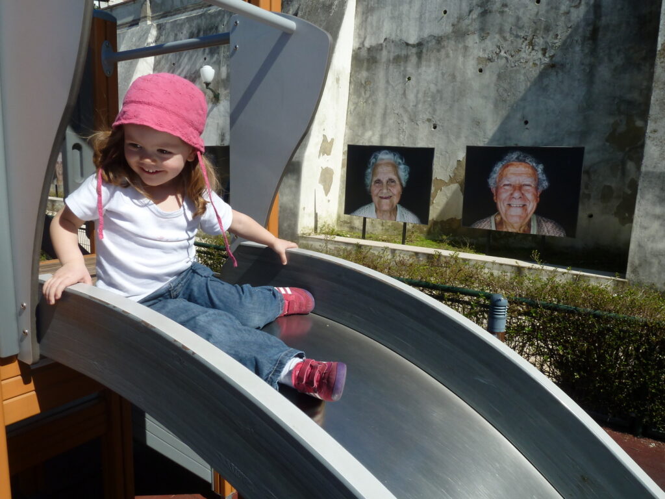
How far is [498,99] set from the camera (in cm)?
752

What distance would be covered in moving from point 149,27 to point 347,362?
10.7m

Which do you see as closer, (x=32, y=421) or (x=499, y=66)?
(x=32, y=421)

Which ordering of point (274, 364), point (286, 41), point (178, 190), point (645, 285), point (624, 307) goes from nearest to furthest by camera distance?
point (274, 364) < point (178, 190) < point (286, 41) < point (624, 307) < point (645, 285)

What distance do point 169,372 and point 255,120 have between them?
1.33 meters

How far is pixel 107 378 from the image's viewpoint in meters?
1.19

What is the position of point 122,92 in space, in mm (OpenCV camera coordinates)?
(-4405, -3288, 10523)

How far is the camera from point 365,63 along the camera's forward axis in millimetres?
8688

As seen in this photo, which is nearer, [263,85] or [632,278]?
[263,85]

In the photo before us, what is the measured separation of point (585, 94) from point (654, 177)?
5.73 feet

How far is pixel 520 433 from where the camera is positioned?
1.47 m

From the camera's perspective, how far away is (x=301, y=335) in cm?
171

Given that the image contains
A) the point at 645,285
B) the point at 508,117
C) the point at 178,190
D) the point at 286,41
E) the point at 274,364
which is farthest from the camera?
the point at 508,117

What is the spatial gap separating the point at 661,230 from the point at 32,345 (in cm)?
653

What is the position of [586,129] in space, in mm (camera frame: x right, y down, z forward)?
(3532, -1665, 6973)

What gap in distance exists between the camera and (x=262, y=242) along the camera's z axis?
192 centimetres

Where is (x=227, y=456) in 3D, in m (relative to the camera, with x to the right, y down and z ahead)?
(-0.21, 0.41, 1.00)

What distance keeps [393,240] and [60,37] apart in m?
7.50

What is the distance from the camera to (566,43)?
7.03m

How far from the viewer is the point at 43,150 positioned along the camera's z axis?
1.12m

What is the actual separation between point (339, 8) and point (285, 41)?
23.8 feet

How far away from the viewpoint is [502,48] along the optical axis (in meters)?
7.46

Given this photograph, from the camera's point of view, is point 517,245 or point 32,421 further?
point 517,245
